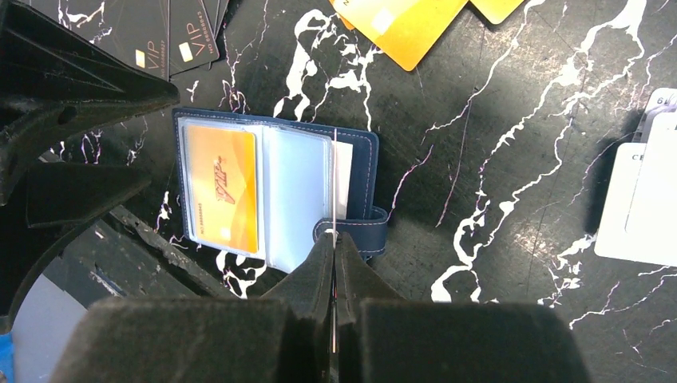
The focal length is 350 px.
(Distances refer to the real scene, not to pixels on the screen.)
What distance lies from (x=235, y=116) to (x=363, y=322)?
0.207m

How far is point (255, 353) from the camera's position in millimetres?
31

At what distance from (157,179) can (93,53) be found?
0.395 feet

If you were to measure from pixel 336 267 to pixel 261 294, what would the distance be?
0.185 m

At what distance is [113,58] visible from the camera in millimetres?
182

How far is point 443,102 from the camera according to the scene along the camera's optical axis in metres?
0.183

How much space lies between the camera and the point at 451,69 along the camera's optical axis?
0.177m

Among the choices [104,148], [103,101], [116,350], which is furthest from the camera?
[104,148]

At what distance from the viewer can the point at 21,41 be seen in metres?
0.143

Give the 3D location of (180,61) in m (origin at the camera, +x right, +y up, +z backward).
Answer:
(-0.108, 0.091, -0.234)

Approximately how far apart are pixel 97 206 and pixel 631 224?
0.282 meters

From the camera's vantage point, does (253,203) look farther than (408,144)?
Yes

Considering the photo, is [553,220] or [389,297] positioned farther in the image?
[553,220]

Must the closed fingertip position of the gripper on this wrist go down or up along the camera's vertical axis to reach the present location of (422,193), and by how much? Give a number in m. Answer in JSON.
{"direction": "up", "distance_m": 0.020}

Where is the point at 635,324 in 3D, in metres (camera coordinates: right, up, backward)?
(0.154, -0.067, -0.178)

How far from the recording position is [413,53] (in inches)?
6.67

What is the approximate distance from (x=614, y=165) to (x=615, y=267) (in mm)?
59

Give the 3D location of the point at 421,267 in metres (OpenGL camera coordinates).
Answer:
(0.051, -0.045, -0.214)

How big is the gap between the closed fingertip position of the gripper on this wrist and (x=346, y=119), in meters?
0.085

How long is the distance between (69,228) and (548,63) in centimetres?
26.5

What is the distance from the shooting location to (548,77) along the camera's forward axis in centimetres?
16.2

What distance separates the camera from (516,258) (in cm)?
19.1

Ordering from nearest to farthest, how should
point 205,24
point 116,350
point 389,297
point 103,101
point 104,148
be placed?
point 116,350 → point 389,297 → point 103,101 → point 205,24 → point 104,148

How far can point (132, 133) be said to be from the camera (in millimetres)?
273

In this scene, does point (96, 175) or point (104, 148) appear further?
point (104, 148)

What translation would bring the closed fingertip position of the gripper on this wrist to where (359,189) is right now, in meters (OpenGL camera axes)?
(0.013, 0.022, -0.043)

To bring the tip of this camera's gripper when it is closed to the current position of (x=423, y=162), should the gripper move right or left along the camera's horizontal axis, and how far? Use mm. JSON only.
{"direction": "right", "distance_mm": 49}
